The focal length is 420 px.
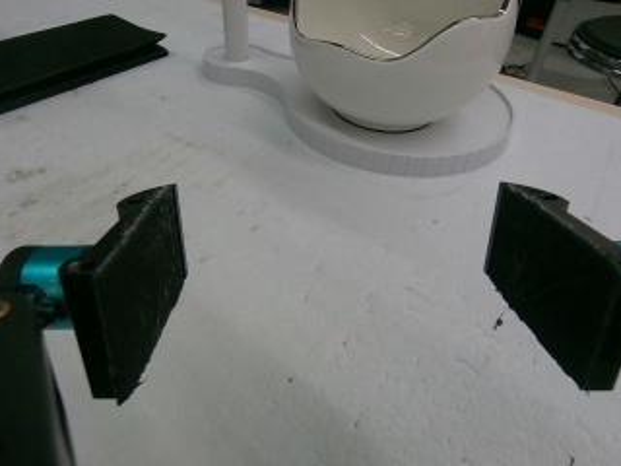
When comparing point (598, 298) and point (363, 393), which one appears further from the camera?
point (363, 393)

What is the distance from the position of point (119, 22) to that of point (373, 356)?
0.41 metres

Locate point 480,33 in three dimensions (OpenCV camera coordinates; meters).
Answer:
(0.085, -0.099, 0.212)

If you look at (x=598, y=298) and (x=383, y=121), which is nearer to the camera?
(x=598, y=298)

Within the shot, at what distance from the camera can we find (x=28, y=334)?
0.201 ft

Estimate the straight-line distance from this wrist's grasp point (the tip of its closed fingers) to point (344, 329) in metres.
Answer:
0.07

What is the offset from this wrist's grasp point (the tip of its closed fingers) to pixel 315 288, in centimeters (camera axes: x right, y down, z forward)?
(-0.4, 1.7, 8.1)

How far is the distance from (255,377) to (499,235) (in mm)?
101

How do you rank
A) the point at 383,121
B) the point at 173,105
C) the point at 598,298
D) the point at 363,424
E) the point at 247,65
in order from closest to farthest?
the point at 598,298 < the point at 363,424 < the point at 383,121 < the point at 173,105 < the point at 247,65

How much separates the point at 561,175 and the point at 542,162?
1.6cm

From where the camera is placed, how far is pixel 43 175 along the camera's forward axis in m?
0.25

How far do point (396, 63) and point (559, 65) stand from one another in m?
2.34

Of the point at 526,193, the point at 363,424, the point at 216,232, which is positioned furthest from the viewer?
the point at 216,232

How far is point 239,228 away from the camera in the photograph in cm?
22.1

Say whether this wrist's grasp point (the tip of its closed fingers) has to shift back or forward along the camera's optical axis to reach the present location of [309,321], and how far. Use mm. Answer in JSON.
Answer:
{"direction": "forward", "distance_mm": 67}

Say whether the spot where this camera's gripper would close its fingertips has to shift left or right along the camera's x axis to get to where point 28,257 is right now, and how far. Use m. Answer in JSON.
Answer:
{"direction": "left", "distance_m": 0.064}

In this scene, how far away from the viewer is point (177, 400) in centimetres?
15.2

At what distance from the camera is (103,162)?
10.26 inches

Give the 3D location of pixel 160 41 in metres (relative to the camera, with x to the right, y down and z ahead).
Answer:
(-0.152, -0.193, 0.419)

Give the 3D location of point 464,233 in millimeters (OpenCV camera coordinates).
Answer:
(82, 1, 226)

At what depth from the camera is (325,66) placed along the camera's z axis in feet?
0.78

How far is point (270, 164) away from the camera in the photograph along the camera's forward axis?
267mm

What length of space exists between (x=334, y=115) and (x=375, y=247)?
0.12 m

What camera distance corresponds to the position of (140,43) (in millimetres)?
371

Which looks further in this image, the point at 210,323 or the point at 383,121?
the point at 383,121

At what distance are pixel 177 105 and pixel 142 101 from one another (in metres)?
0.03

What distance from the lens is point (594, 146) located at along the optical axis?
301 millimetres
